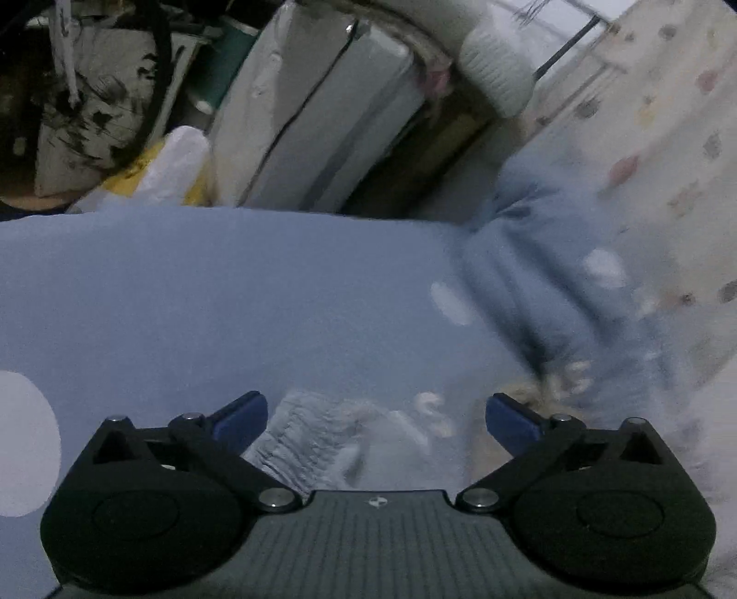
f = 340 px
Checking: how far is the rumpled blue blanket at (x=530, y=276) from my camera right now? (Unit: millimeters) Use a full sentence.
The rumpled blue blanket at (x=530, y=276) appears at a camera distance of 583 millimeters.

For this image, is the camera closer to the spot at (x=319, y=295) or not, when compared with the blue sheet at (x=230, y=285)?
no

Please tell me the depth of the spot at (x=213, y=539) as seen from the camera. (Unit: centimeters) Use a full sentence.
Looking through the camera, the spot at (x=213, y=539) is about 4.4 centimeters away.

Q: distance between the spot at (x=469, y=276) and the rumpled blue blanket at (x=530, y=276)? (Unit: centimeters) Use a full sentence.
Between the spot at (x=469, y=276) and the rumpled blue blanket at (x=530, y=276), the distance is 11.7 centimeters.

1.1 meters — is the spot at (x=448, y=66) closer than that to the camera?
yes

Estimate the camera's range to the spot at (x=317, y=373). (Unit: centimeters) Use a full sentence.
Measured from the camera, the spot at (x=317, y=373) is 30.2 centimeters away.

